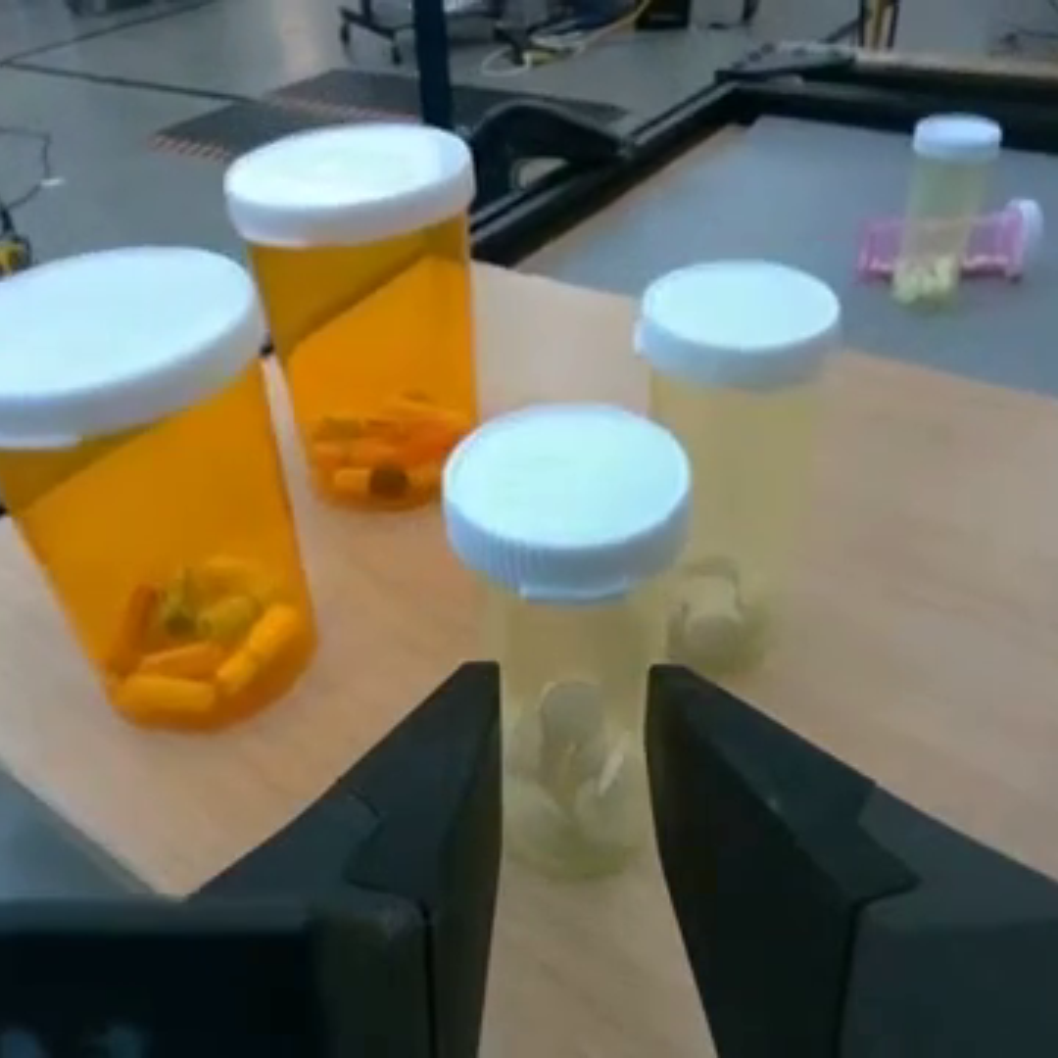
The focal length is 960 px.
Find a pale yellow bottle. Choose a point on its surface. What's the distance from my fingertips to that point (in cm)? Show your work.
Where the fingertips would meet: at (578, 703), depth ≈ 11.0 cm
Pale yellow bottle: at (739, 318), depth ≈ 12.9 cm
Forward = object depth − fingertip depth = 12.9 − 11.0 = 1.9 cm
Right of the fingertips ≈ 2.4 cm
Down from the fingertips ≈ -4.9 cm
Straight-line distance = √(forward² + right² + down²) = √(1.9² + 2.4² + (-4.9)²) = 5.8 cm
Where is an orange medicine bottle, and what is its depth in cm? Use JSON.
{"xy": [92, 377], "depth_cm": 11.8}
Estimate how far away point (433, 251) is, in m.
0.176
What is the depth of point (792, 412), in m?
0.133
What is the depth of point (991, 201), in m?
0.412
